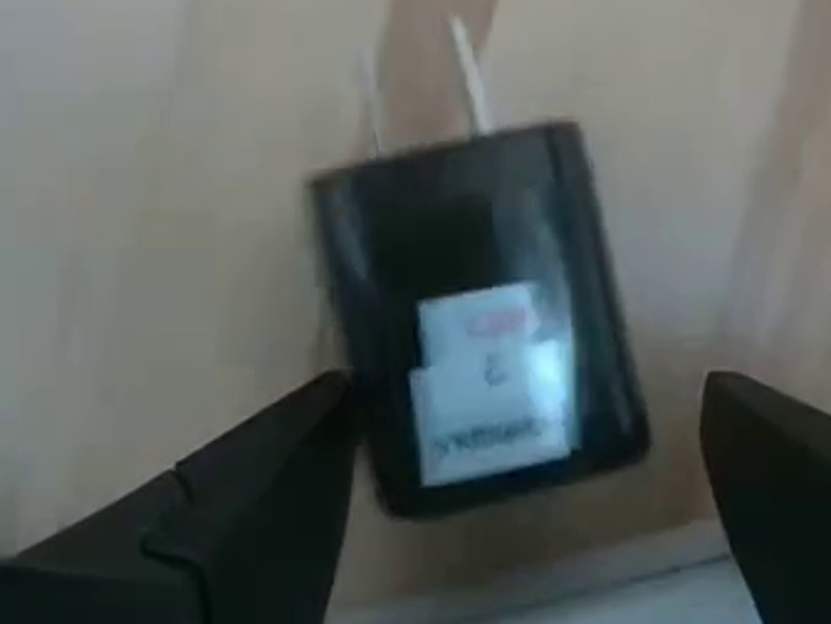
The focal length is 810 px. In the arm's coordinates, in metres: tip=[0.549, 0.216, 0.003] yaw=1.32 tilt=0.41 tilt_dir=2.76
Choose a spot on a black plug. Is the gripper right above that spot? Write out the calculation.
Black plug: at (478, 342)
Where the gripper would land: (533, 399)
Error right in the picture ≈ -0.011 m
Error up in the picture ≈ 0.010 m
Picture right, in the arm's axes = (cos(yaw), sin(yaw)) = (cos(1.32), sin(1.32)) = (0.248, 0.969)
Picture up, in the arm's axes = (-sin(yaw), cos(yaw)) = (-0.969, 0.248)
Move = error right × picture right + error up × picture up = -0.011 × (0.248, 0.969) + 0.010 × (-0.969, 0.248) = (-0.012, -0.008) m
Target = tip + move = (0.549, 0.216) + (-0.012, -0.008) = (0.537, 0.208) m
Distance to move = √((-0.012)² + (-0.008)²) = 0.014 m
Lined up (within 0.02 m)? 0.014 < 0.02, so yes
